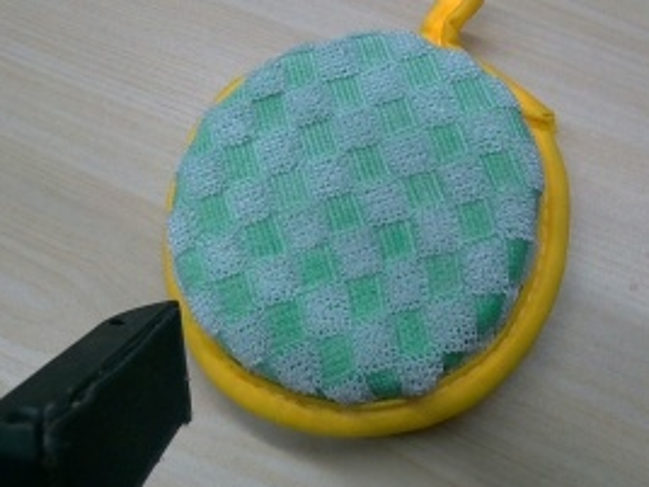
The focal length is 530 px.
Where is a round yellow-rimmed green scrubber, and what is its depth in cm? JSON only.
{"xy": [357, 219], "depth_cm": 13.9}
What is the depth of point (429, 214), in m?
0.137
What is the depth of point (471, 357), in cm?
13.7
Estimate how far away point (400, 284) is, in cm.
13.4
